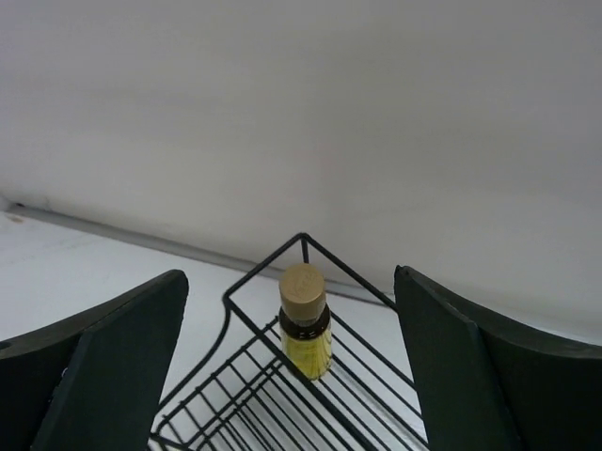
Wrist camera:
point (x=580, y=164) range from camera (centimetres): 30.5
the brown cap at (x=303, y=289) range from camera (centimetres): 22.0
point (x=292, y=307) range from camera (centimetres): 22.2
